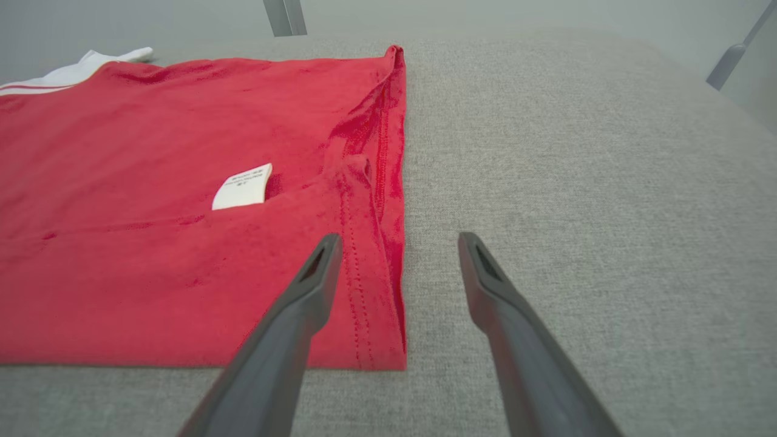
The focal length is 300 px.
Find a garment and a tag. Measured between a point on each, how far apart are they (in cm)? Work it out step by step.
Garment: at (144, 277), depth ≈ 13.5 cm
Tag: at (241, 192), depth ≈ 15.5 cm
Gap across the image ≈ 5.5 cm
Depth gap = 15.5 - 13.5 = 2.0 cm
Total distance = sqrt(gap across the image^2 + depth gap^2) = sqrt(5.5^2 + 2.0^2) = 5.9 cm
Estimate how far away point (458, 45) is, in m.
0.301
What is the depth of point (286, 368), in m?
0.064
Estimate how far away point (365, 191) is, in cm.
13.9
